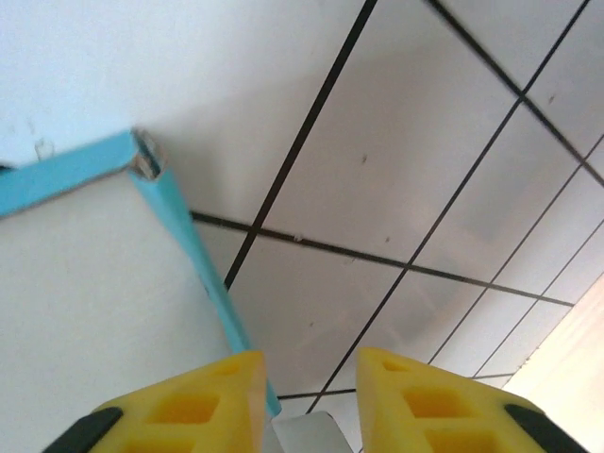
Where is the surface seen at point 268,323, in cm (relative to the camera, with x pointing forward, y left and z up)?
(17.5, 1.6, -4.4)

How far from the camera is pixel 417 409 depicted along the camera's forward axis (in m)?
0.069

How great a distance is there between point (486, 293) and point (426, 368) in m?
0.224

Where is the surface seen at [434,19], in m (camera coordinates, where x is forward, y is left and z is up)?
(0.131, -0.047, 0.075)

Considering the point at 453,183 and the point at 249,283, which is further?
the point at 453,183

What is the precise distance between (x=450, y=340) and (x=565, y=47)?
0.205m

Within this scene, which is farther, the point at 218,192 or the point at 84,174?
the point at 218,192

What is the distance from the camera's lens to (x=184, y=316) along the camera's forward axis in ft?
0.489

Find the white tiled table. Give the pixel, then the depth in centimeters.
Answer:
(406, 170), 16.4 centimeters

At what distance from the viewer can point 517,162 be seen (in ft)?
0.663

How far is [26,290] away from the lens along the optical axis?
114 millimetres

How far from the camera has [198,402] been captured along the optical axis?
0.232ft

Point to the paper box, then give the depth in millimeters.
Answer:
(85, 283), 122 millimeters

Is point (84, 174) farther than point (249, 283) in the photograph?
No

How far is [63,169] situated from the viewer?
96mm

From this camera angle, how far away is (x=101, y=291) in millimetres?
126

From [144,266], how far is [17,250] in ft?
0.119

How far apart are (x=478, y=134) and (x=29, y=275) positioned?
0.187 metres

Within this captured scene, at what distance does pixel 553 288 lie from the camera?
0.332m
